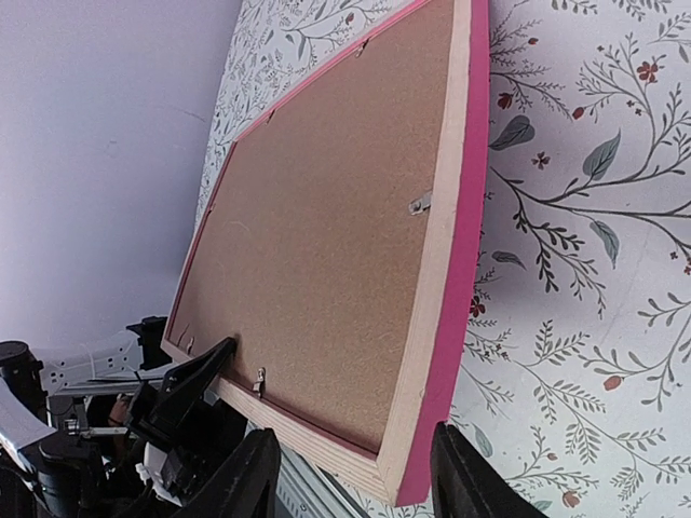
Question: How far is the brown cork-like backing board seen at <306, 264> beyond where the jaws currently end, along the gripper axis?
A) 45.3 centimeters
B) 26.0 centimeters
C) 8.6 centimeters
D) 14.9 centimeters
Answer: D

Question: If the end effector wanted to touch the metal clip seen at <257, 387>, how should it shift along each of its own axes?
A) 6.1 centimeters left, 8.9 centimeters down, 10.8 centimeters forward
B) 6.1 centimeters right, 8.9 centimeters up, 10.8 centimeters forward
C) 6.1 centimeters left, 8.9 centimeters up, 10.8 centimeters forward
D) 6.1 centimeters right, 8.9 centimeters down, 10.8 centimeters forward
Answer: A

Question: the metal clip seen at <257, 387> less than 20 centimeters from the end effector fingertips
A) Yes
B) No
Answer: A

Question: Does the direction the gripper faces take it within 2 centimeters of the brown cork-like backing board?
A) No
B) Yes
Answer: A

